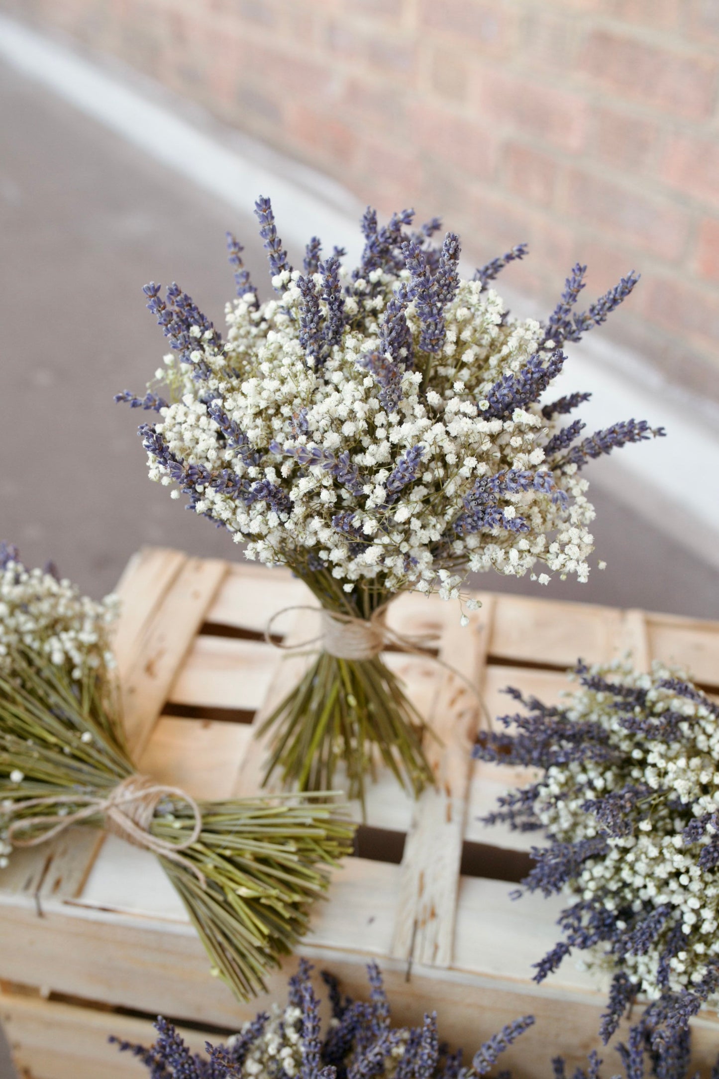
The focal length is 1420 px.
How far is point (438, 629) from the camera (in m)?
0.947
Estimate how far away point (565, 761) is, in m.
0.751
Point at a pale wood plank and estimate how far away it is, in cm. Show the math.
Location: (442, 804)
Edges: (419, 959), (487, 603)
Apparent size = sqrt((487 - 419)**2 + (959 - 603)**2) = 362 px
Actual size ~ 21.0 cm
Depth = focal length * actual size / apparent size = 1420 * 21.0 / 362 = 82.4 cm
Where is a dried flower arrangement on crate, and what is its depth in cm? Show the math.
Location: (374, 453)
Edges: (361, 794), (374, 212)
Apparent size = sqrt((374 - 361)**2 + (794 - 212)**2) = 582 px
Actual size ~ 27.9 cm
Depth = focal length * actual size / apparent size = 1420 * 27.9 / 582 = 68.1 cm
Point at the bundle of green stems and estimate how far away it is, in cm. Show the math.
Location: (346, 709)
Edges: (327, 571), (353, 798)
Apparent size = sqrt((353 - 327)**2 + (798 - 571)**2) = 228 px
Actual size ~ 13.2 cm
Depth = focal length * actual size / apparent size = 1420 * 13.2 / 228 = 82.2 cm
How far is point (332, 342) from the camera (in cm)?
67.8
